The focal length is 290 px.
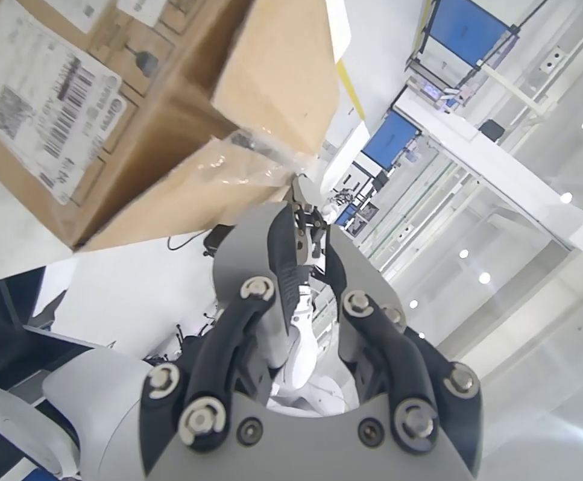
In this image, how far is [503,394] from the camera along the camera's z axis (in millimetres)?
5058

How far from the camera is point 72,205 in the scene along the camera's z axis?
0.581ft

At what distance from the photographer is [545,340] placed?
472.3 cm

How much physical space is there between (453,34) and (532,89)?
2173 millimetres

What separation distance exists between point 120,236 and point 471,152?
6.270 meters

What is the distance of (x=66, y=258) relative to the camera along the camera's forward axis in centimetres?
43.6

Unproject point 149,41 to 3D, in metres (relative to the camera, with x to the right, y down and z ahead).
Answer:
(-0.077, -0.107, 0.151)

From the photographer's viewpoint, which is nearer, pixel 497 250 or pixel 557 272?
pixel 557 272

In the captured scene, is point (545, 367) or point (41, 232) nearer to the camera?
point (41, 232)

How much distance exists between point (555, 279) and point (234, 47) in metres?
6.357

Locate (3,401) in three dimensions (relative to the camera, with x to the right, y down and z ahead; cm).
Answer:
(-57.1, 31.8, 56.9)

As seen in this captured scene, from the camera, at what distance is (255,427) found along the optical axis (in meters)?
0.063

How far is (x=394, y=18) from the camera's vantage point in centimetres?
282.3

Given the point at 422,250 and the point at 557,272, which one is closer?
the point at 557,272

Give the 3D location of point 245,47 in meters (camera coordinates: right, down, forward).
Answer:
(-0.025, -0.104, 0.151)

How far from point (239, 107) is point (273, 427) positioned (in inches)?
6.84

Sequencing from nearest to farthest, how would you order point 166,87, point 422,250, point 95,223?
point 166,87 → point 95,223 → point 422,250

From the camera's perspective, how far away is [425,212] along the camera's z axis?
265.80 inches

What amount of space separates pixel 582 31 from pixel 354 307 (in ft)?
23.096

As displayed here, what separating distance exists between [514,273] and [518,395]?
2.237 meters

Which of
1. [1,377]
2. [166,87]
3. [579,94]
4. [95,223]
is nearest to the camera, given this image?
[166,87]

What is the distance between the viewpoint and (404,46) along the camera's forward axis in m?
3.959

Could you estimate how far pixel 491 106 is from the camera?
16.776 feet
